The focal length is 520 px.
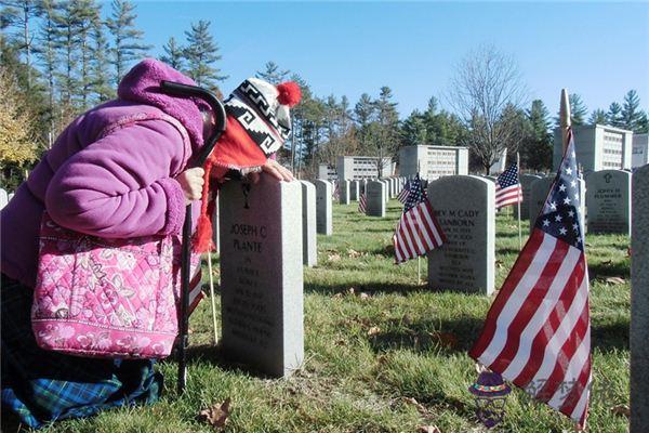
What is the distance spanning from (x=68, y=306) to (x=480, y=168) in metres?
72.2

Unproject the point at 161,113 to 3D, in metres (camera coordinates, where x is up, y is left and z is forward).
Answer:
(0.49, 0.77, 2.48)

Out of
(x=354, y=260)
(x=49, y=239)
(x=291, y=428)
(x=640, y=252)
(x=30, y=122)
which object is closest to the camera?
(x=640, y=252)

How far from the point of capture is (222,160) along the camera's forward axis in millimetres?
2928

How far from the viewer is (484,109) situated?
1364 inches

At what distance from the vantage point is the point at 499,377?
2.64 meters

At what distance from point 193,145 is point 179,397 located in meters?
1.50

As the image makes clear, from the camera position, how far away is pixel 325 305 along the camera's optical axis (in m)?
5.37

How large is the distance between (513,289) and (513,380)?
461mm

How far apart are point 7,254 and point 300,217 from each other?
174 centimetres

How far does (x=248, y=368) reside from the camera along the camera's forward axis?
369 cm

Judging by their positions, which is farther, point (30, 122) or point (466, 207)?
point (30, 122)

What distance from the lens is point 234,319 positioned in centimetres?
400

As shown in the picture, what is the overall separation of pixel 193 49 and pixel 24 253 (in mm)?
54933

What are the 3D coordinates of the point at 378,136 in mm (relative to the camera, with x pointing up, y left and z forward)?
(10089, -6794, 66562)

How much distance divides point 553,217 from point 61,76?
5137 cm

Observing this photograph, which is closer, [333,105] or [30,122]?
[30,122]

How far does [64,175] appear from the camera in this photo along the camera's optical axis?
2135 millimetres

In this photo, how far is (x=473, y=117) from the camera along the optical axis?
34938 mm

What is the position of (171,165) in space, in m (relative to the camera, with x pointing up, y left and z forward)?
(0.25, 0.75, 2.56)

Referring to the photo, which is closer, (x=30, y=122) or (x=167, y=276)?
(x=167, y=276)

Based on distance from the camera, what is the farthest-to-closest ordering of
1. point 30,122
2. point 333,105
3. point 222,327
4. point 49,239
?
point 333,105 > point 30,122 > point 222,327 > point 49,239

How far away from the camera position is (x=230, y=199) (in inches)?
156
